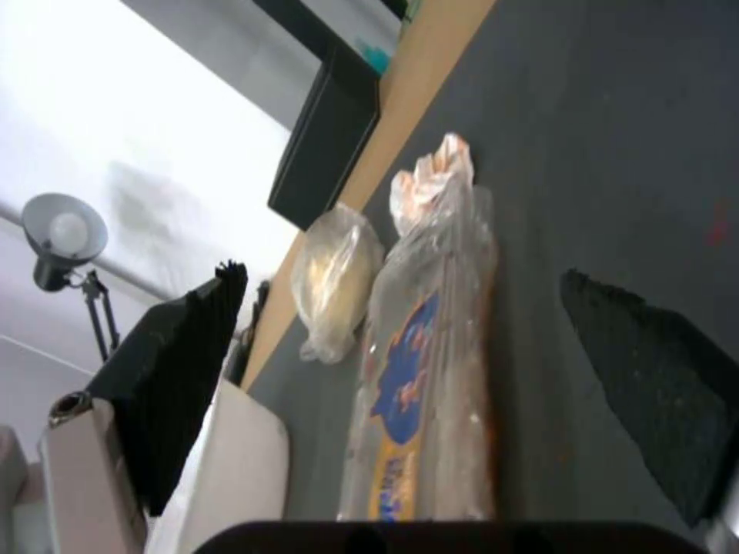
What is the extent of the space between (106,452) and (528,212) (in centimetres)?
20.5

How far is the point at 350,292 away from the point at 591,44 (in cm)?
22.4

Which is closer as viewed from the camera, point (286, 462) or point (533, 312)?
point (533, 312)

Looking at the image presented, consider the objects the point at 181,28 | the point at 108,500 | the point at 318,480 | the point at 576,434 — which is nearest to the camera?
the point at 108,500

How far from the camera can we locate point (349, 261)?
0.346m

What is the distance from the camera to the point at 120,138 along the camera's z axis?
2.514 feet

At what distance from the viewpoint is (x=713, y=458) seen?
0.071m

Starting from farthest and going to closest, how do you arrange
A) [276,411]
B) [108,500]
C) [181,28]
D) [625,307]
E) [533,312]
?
[181,28] > [276,411] > [533,312] > [625,307] > [108,500]

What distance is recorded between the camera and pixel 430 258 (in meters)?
0.238

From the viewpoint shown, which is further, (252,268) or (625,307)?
(252,268)

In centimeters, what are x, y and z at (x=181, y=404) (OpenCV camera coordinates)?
(-4.7, 2.4, 9.2)

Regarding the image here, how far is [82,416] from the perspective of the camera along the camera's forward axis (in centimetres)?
7.2

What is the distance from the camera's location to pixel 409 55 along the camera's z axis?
52.8 cm

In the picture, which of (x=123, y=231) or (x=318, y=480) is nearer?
(x=318, y=480)

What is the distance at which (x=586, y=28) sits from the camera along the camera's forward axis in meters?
0.219

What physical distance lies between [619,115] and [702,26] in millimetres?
36

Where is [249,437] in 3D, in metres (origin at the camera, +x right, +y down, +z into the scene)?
(-0.123, 0.123, 0.382)

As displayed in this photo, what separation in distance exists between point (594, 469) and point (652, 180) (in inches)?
3.63

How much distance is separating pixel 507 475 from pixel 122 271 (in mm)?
1085

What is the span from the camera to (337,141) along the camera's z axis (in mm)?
597

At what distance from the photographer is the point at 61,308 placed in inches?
40.12

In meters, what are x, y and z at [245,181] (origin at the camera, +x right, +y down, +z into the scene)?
(-0.269, -0.154, 0.810)

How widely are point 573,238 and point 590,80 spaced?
0.244 feet
